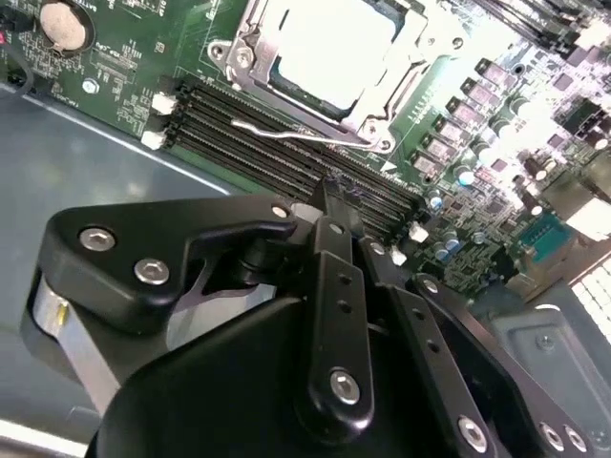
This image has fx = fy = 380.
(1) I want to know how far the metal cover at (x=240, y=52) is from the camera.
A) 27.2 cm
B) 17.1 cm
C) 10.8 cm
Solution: B
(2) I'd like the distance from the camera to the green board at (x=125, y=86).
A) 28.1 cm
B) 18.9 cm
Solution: B
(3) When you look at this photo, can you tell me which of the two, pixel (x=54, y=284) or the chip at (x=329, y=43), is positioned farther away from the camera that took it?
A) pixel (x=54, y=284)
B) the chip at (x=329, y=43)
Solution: B
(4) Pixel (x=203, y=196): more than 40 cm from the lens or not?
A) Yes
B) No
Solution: B
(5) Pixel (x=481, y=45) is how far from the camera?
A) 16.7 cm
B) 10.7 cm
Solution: A
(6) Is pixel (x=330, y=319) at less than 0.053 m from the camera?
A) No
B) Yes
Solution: A
